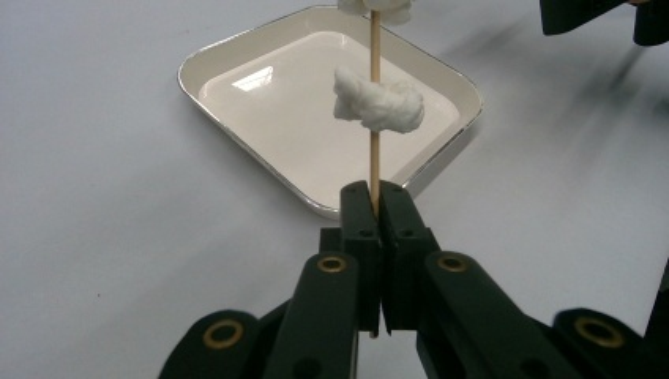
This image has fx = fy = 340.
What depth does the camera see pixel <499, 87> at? 263 millimeters
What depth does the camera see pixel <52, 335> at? 129 millimeters
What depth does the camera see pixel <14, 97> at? 194 millimeters
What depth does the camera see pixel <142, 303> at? 140 millimeters
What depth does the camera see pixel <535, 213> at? 195 millimeters
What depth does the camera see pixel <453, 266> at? 71 millimeters
